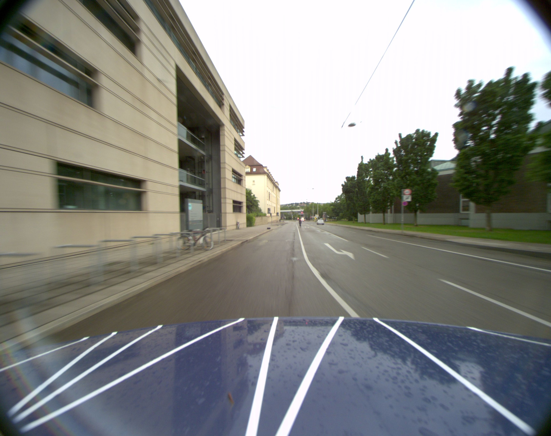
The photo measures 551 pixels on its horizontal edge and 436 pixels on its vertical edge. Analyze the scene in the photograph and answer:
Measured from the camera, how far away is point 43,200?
6373 mm

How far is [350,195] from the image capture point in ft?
188

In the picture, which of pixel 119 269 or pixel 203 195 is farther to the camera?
pixel 203 195

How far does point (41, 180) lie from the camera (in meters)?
6.36

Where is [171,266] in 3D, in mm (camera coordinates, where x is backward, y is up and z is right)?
(-6499, -1562, -3538)

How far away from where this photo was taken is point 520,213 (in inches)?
810

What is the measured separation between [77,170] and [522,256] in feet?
62.7

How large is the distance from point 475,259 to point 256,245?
412 inches

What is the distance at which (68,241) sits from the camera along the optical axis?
7084 mm

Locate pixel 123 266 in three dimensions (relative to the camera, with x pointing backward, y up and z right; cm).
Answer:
(-658, -156, -520)

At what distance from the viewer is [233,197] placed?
25.7 m

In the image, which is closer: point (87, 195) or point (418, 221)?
point (87, 195)

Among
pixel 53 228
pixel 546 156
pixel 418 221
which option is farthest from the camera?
pixel 418 221

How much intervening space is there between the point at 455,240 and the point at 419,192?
15099mm

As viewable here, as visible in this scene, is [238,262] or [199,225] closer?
[238,262]

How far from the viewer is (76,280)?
16.8ft

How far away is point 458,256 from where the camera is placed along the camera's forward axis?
28.2 feet

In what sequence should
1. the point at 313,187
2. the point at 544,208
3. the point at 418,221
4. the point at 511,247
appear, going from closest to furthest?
the point at 511,247 → the point at 544,208 → the point at 418,221 → the point at 313,187

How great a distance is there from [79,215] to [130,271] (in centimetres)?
477

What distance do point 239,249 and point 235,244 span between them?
44.5 inches

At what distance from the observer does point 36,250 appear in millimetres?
6205

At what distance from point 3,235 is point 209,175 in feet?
68.6

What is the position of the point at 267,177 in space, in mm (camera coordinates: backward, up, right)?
(-66285, 14526, -3045)
